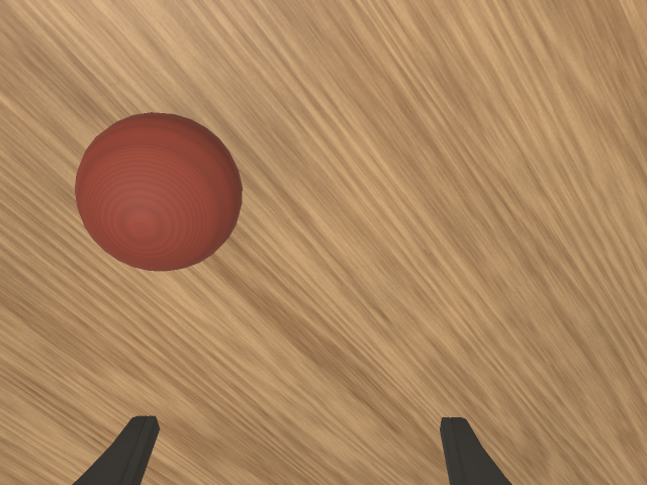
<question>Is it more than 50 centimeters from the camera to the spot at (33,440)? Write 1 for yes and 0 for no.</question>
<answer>0</answer>
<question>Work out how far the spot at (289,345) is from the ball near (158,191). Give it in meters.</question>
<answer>around 0.086 meters</answer>
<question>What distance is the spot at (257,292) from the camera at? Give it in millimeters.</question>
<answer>around 166 millimeters</answer>
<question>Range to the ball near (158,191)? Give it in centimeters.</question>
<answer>around 10.9 centimeters</answer>
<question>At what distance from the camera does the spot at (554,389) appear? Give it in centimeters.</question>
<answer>around 19.3 centimeters</answer>
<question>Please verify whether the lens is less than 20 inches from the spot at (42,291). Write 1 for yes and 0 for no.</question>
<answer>1</answer>
